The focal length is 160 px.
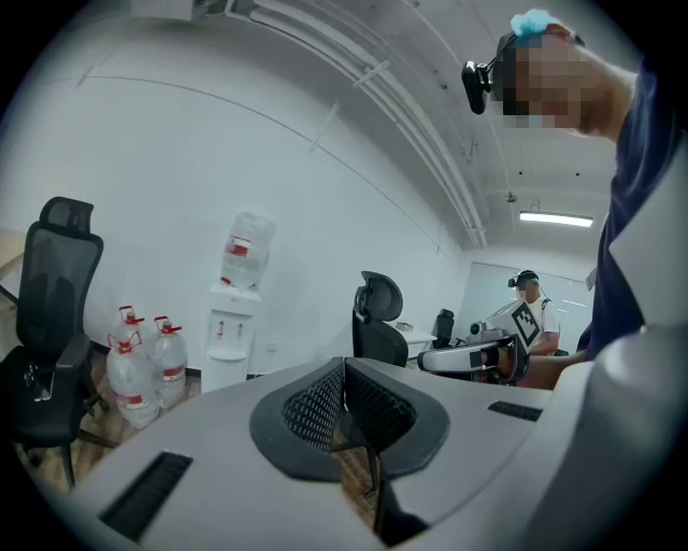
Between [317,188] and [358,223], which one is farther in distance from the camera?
[358,223]

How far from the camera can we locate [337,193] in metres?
1.431

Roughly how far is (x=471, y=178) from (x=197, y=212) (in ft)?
12.148

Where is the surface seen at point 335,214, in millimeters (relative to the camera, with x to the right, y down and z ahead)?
(-74, -586, 1466)

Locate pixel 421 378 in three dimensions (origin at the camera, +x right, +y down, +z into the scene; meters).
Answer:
(0.037, 0.049, 0.066)

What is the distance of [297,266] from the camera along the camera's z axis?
132.8 centimetres

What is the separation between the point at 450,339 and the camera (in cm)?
330.3

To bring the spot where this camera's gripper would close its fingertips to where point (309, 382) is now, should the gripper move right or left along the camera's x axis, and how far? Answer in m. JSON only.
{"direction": "left", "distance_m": 0.025}

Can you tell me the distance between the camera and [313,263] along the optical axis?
141.2 cm

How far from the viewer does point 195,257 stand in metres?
0.873

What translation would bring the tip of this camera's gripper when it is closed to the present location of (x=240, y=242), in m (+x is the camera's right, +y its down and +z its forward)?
(-0.611, -0.253, 0.732)

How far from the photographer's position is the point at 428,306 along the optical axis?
2.851 meters

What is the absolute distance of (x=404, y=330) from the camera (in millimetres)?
1913

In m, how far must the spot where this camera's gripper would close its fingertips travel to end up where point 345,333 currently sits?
1.747

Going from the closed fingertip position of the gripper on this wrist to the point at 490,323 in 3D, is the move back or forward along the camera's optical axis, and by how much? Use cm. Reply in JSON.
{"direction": "forward", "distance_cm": 7.4}

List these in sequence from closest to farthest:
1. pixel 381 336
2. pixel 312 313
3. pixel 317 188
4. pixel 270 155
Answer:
pixel 381 336
pixel 270 155
pixel 317 188
pixel 312 313

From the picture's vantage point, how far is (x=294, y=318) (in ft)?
4.521

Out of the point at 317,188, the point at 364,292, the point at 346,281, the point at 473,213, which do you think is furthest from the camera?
the point at 473,213

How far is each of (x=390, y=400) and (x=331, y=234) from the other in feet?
4.878

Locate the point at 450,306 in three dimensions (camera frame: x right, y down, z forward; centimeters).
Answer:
(260.7, 71.3, 349.9)

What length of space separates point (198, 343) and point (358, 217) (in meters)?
1.821

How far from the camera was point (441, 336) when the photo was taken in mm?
3053

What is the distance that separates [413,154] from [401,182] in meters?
0.679

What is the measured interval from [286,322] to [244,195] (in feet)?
3.515

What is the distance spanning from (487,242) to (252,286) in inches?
180.98

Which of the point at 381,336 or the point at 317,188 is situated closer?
the point at 381,336

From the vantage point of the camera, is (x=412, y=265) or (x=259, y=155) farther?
(x=412, y=265)
